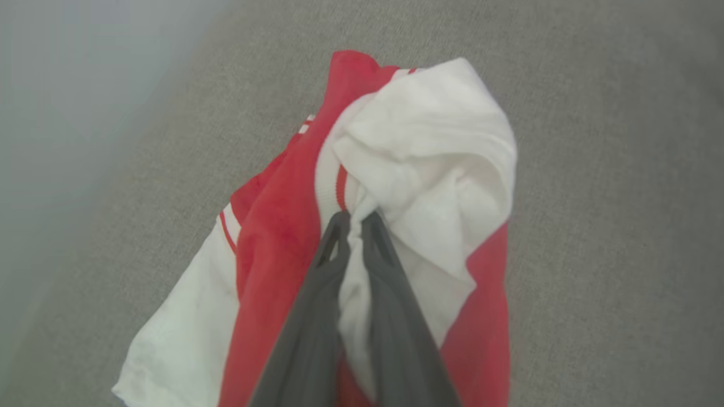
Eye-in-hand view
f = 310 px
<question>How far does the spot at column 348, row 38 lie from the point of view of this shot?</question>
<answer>Around 25.2 centimeters.</answer>
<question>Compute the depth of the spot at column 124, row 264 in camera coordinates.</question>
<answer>Around 22.1 centimeters.</answer>
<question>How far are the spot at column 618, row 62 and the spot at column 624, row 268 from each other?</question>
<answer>Around 16.6 centimeters.</answer>
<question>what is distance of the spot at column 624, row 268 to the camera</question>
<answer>Around 18.8 centimeters.</answer>
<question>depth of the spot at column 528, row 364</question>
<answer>Around 17.4 centimeters.</answer>
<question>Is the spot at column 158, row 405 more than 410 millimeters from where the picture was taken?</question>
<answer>No.</answer>
